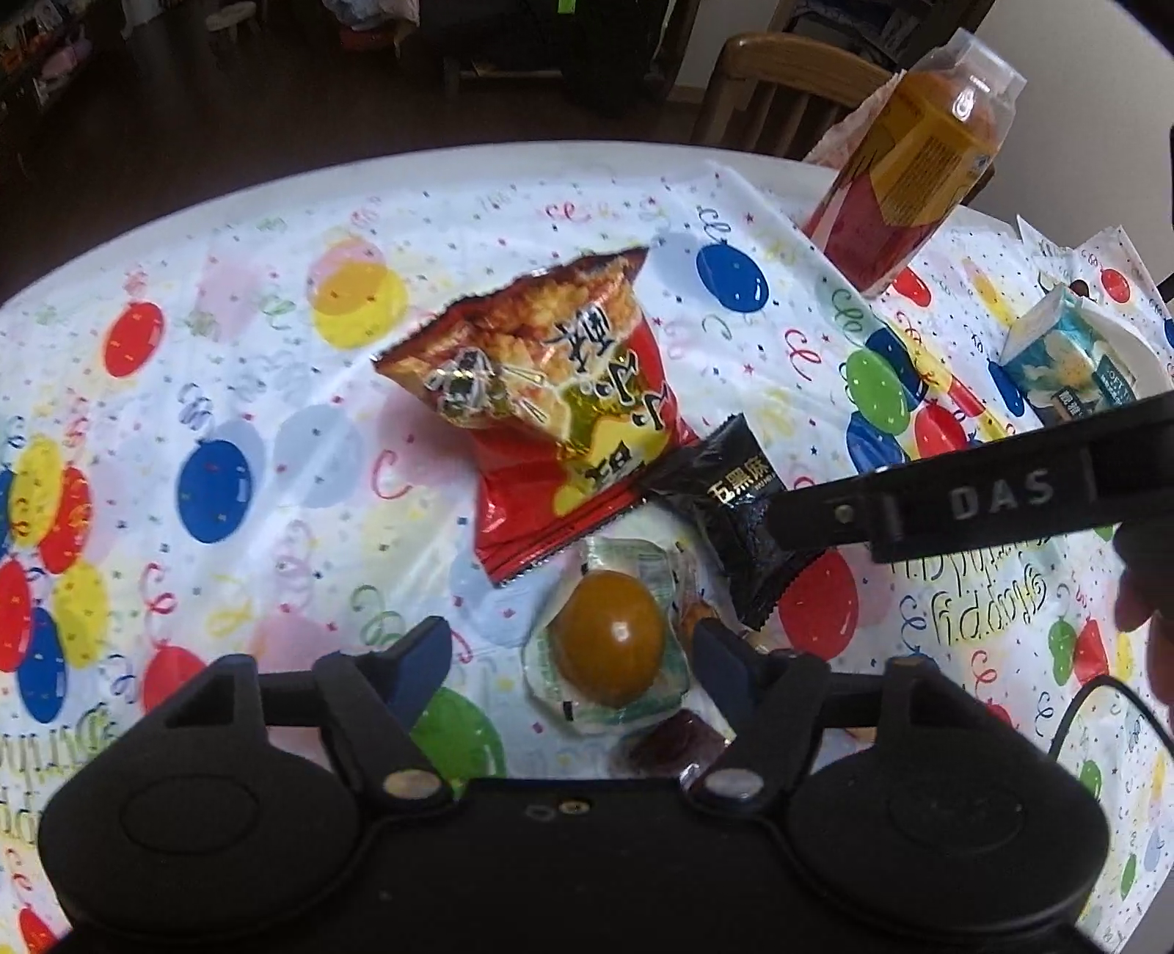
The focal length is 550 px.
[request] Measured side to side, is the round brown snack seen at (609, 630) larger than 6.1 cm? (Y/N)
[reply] N
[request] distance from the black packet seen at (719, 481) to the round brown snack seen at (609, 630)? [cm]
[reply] 6.9 cm
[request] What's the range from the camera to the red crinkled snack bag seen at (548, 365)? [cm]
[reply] 16.4 cm
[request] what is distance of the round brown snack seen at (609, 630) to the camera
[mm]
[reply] 173 mm
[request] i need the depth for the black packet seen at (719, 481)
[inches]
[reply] 7.8 in
